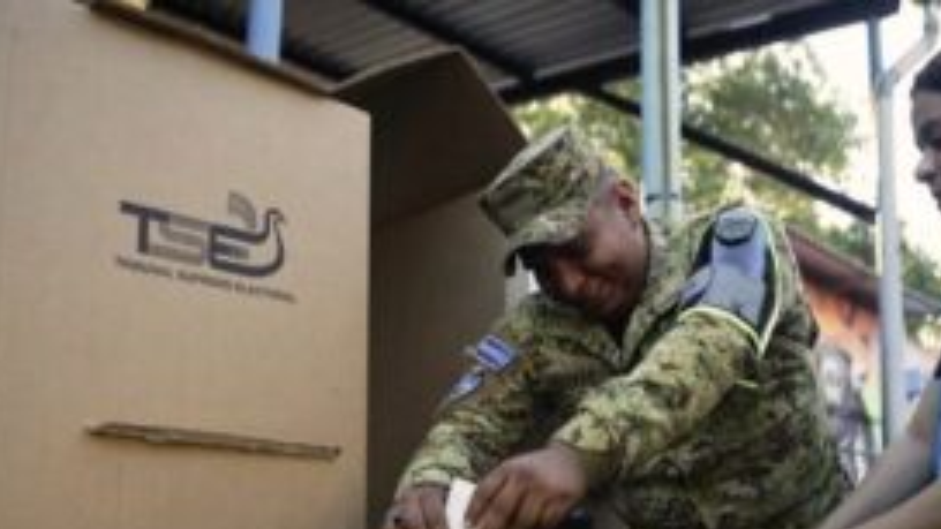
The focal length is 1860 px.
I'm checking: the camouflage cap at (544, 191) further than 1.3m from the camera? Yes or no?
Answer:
yes
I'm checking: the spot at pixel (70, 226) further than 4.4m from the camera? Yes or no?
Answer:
no
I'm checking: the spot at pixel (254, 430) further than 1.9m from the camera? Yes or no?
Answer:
yes
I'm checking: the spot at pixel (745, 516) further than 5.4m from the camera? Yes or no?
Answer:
no
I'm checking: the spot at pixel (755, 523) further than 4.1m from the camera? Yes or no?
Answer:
no
